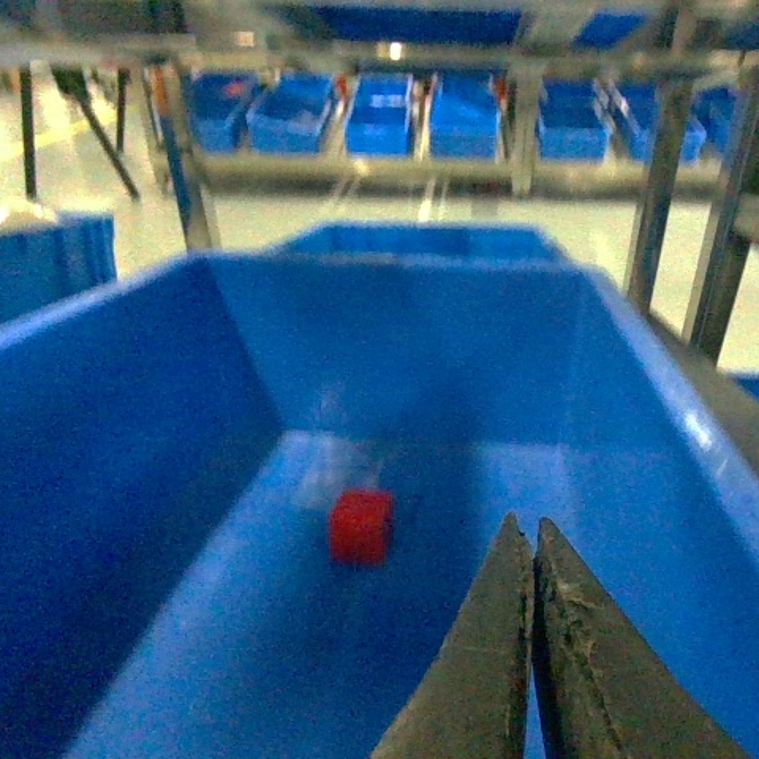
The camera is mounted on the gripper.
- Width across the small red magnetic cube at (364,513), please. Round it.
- approx. 4 cm
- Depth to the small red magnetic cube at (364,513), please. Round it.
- approx. 43 cm
